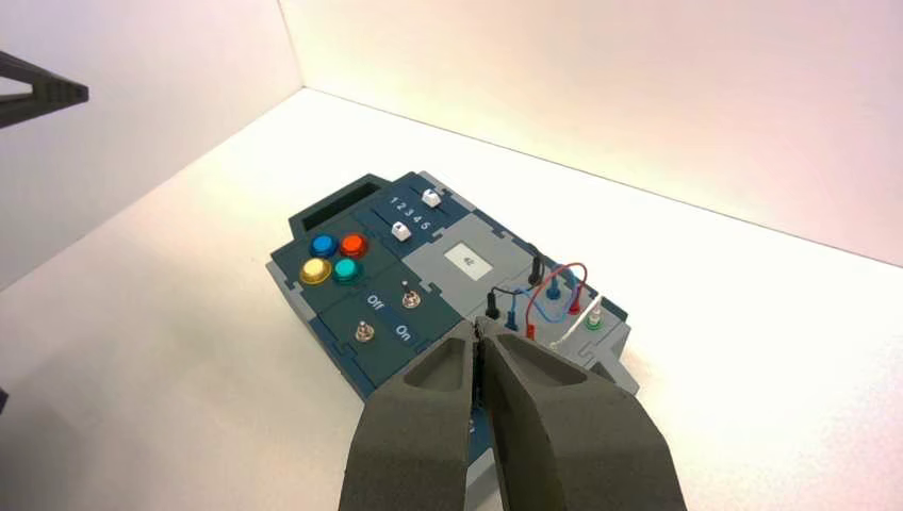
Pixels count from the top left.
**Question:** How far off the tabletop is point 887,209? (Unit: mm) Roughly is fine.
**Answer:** Point 887,209 is 69 mm above the tabletop.

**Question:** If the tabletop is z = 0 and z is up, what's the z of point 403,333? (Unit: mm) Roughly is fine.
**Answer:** Measured up from the tabletop, point 403,333 is at 88 mm.

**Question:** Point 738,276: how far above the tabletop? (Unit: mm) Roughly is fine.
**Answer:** Point 738,276 is 0 mm above the tabletop.

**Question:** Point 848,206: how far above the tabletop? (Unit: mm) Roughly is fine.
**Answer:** Relative to the tabletop, the height of point 848,206 is 62 mm.

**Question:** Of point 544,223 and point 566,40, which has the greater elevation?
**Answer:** The one that's higher is point 566,40.

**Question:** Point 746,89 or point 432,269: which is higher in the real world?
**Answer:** The one that's higher is point 746,89.

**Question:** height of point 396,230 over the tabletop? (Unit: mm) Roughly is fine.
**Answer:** Relative to the tabletop, the height of point 396,230 is 98 mm.

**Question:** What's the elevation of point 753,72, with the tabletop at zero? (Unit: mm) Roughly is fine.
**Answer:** Relative to the tabletop, the height of point 753,72 is 187 mm.

